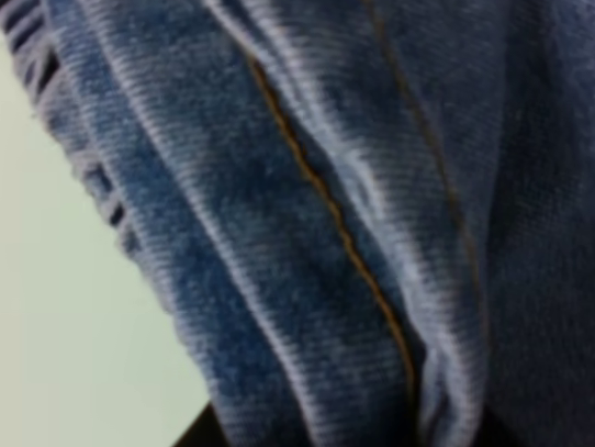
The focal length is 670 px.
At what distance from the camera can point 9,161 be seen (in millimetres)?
161

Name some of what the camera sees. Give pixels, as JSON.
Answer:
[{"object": "denim shorts", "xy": [369, 202]}]

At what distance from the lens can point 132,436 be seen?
163mm

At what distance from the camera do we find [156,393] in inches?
6.26

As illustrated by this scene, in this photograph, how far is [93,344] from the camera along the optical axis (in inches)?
6.37
